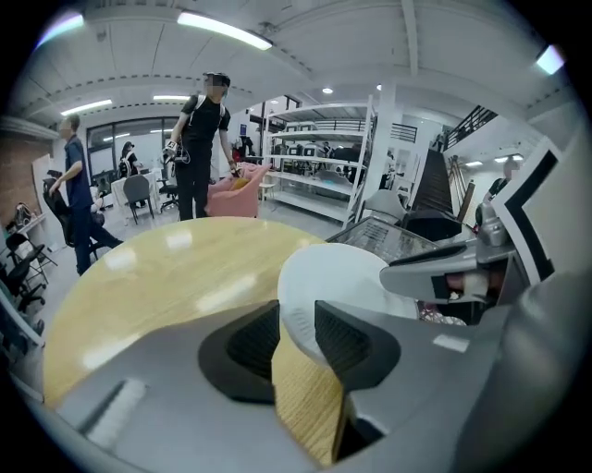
Which one is farther, camera-wise: the point at (291, 188) or the point at (294, 124)?
point at (291, 188)

Between the point at (324, 219) and the point at (380, 128), what's the distance, in meters?
1.76

Work out how far the point at (324, 219) is from the camera's viewpoint. (in meters)
2.42

In this picture, how far from the camera is the point at (242, 208), in meters?
1.31

Is the point at (272, 215) at less than 1 meter from the camera?
No.

Am I right that the point at (380, 128) is closer to the camera than the point at (319, 193), or not?
Yes.

